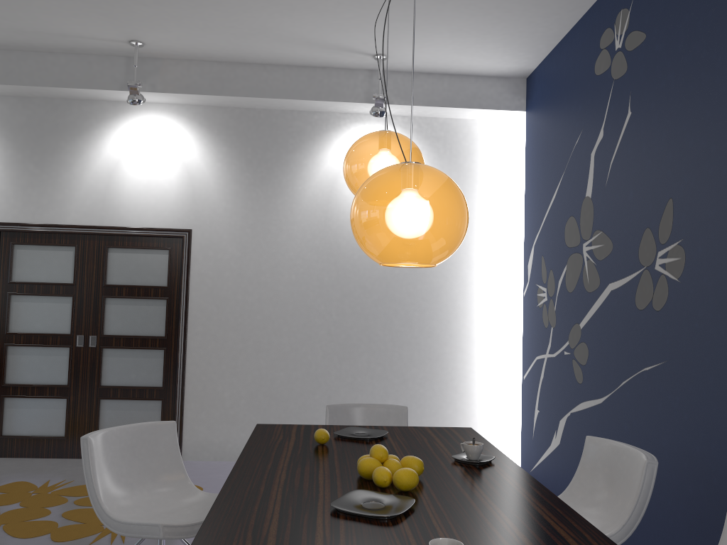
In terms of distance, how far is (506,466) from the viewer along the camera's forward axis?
8.21 feet

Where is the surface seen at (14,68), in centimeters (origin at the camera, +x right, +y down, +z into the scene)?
(-297, -174, 536)

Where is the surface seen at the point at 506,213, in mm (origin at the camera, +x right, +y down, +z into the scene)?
(1339, -548, 5891)

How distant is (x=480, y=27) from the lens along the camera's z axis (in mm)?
4669

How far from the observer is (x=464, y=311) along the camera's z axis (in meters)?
5.81

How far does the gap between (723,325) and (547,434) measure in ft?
7.58

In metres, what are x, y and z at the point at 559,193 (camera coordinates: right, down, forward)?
(1.49, -0.60, 4.78)

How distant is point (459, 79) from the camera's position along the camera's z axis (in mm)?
5623

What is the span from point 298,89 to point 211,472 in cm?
335

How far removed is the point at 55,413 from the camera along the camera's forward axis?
18.2 ft

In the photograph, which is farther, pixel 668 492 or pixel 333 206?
pixel 333 206

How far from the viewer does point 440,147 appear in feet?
19.3

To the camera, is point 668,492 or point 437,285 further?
point 437,285

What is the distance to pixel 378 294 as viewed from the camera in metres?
5.77

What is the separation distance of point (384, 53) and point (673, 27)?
2.47 m

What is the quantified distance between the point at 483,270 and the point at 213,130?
2.79 m

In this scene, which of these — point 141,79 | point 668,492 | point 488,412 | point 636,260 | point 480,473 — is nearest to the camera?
point 480,473

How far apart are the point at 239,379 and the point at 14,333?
79.2 inches

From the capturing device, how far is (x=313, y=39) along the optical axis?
496 centimetres

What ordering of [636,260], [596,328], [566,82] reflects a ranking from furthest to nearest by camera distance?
[566,82]
[596,328]
[636,260]

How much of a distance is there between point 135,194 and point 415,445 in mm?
3925

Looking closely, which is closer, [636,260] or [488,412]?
[636,260]

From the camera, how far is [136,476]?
295 cm
